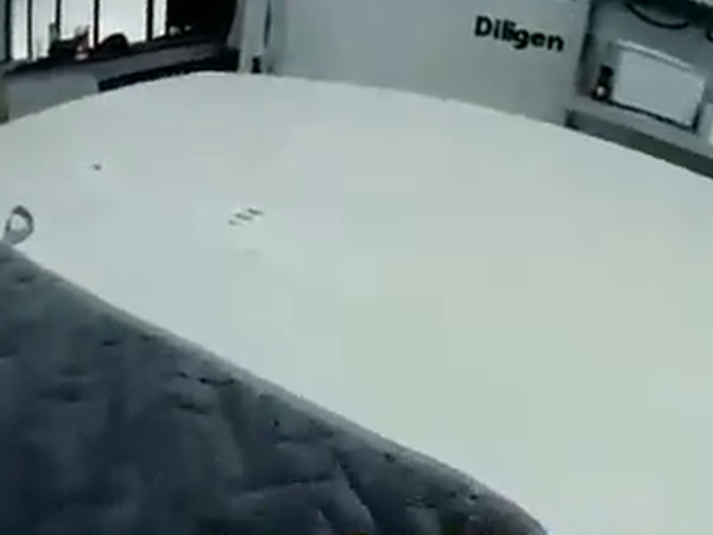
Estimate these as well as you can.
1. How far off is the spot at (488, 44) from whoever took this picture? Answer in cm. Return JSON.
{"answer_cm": 222.1}
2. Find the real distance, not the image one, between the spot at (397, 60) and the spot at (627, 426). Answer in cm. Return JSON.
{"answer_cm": 259.1}
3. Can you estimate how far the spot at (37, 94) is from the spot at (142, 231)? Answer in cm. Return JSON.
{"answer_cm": 271.2}
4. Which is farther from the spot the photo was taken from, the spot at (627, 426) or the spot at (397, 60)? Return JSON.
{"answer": "spot at (397, 60)"}
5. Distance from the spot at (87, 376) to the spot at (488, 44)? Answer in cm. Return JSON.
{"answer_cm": 249.8}
